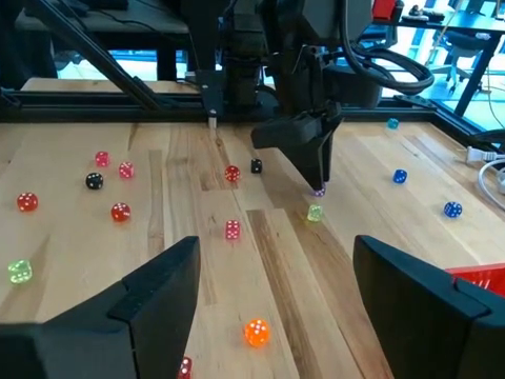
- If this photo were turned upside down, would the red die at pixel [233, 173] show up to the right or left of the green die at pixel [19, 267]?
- Left
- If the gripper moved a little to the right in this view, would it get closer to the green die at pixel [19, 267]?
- No
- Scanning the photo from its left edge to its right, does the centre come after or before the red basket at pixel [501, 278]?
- Before
